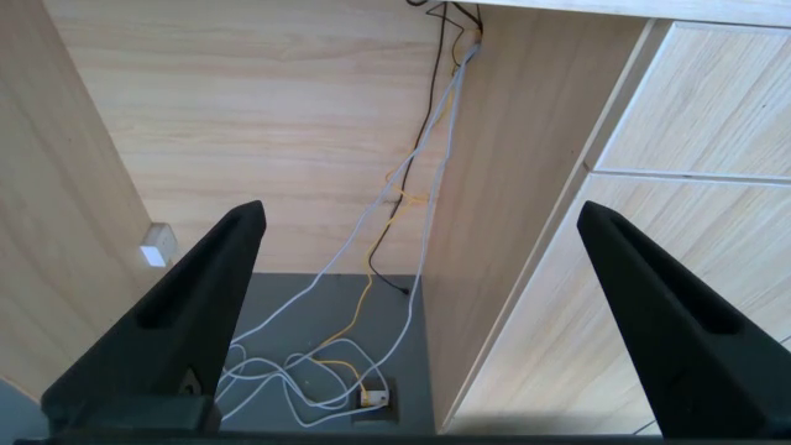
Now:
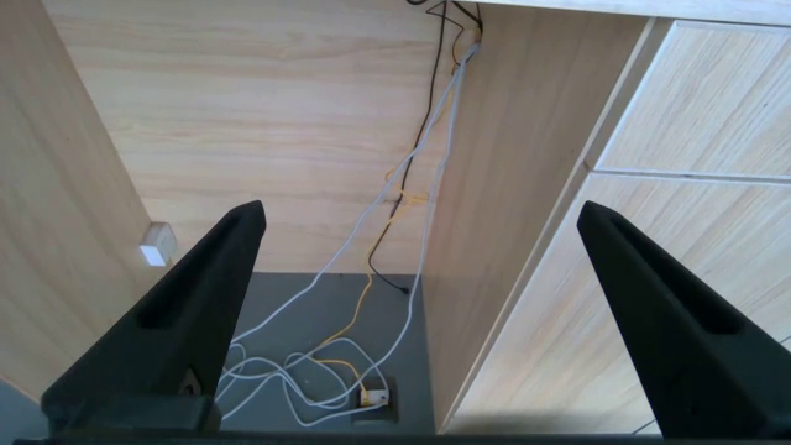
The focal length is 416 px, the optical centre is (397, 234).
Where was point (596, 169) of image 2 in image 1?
[595, 170]
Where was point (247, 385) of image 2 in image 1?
[248, 385]
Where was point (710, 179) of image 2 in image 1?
[709, 180]
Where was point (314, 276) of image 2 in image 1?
[314, 276]
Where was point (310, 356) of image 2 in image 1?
[310, 357]
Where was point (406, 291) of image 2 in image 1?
[406, 291]
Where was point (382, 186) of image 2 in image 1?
[382, 186]
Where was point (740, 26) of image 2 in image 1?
[739, 27]
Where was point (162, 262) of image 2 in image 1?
[162, 262]
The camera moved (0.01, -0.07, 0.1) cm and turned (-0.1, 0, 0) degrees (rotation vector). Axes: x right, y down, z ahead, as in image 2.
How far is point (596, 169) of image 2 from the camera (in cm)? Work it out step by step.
In image 1: (595, 170)
Lens distortion: small
Without the rotation = (595, 170) rotated by (0.1, 0, 0) degrees = (595, 169)
Disparity in x = 595 − 596 = -1 px, too small to triangulate
Depth by eye ≈ 36.0 cm
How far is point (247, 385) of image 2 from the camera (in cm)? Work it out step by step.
In image 1: (248, 385)
Lens distortion: small
Without the rotation = (248, 385) rotated by (0.1, 0, 0) degrees = (248, 384)
Disparity in x = 248 − 247 = 1 px, too small to triangulate
Depth by eye ≈ 100.2 cm
